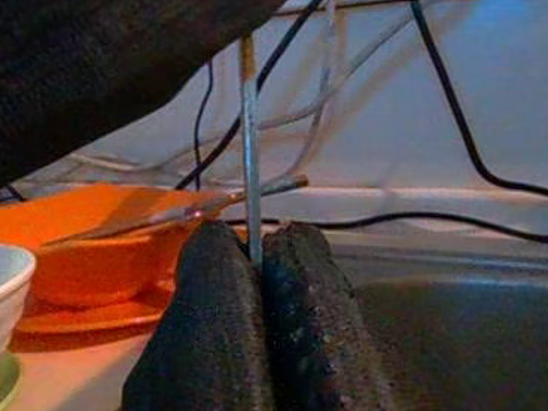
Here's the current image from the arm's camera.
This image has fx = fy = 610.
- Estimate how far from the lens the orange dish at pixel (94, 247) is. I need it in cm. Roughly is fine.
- 34 cm
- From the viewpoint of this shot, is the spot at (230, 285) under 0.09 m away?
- yes
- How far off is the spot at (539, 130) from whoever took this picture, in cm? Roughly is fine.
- 48 cm
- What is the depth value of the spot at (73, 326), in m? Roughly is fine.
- 0.35 m
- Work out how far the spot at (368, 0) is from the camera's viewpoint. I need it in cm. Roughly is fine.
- 50 cm
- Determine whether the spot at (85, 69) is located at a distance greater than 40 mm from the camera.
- yes
